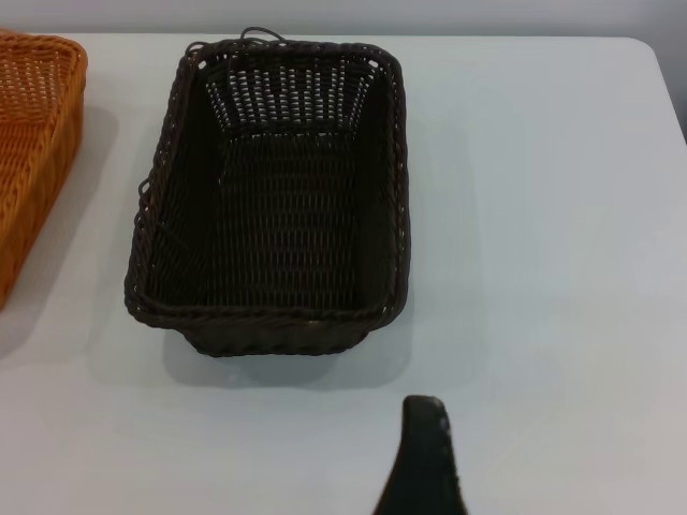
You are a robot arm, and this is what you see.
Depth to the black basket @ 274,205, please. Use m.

approx. 0.587 m

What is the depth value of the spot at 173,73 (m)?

approx. 0.700 m

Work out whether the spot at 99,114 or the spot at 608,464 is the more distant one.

the spot at 99,114

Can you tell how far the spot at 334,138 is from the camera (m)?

approx. 0.630 m

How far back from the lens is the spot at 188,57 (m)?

approx. 0.562 m

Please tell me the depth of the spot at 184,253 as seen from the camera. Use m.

approx. 0.509 m

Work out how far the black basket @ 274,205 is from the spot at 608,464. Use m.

approx. 0.337 m

